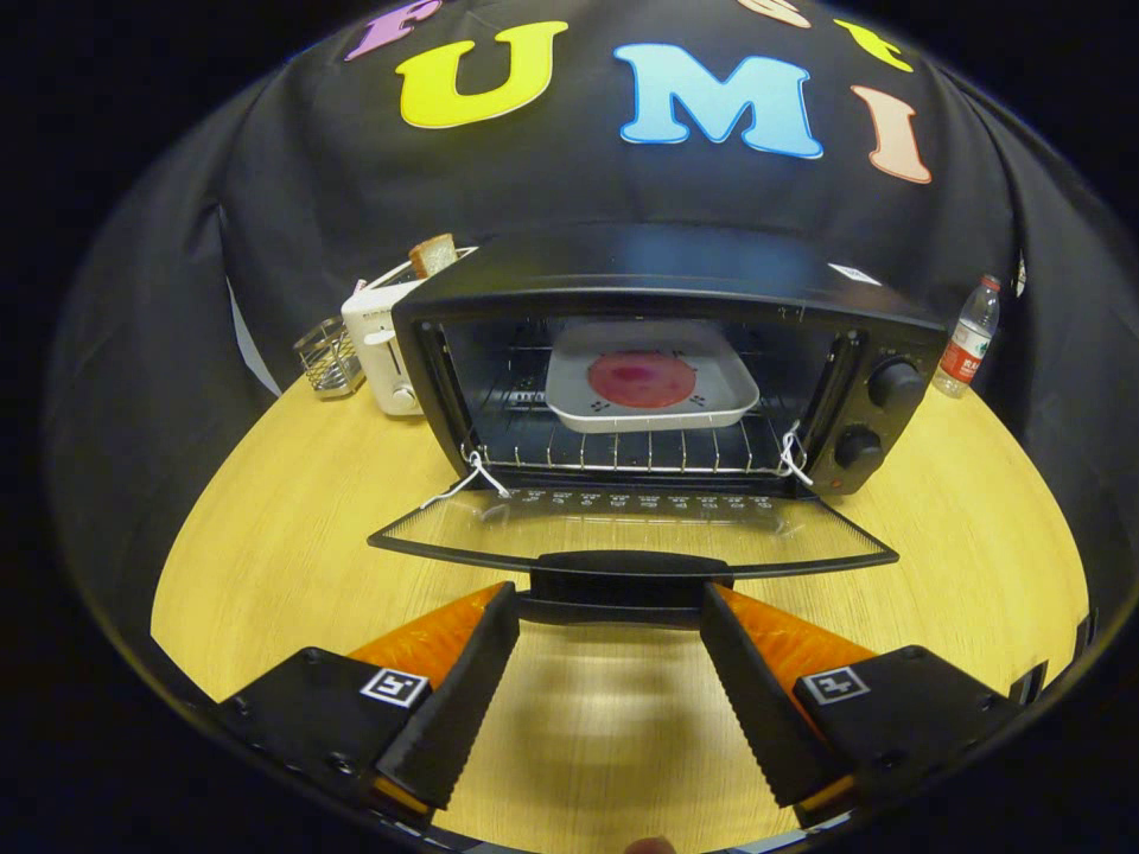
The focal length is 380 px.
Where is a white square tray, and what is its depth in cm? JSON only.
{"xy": [584, 409], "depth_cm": 26.3}
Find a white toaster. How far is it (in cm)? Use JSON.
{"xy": [381, 349], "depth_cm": 26.8}
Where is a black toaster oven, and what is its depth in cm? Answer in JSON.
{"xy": [678, 285], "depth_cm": 15.6}
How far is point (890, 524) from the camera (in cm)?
25.2
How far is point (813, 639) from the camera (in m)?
0.087
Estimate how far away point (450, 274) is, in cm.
19.2
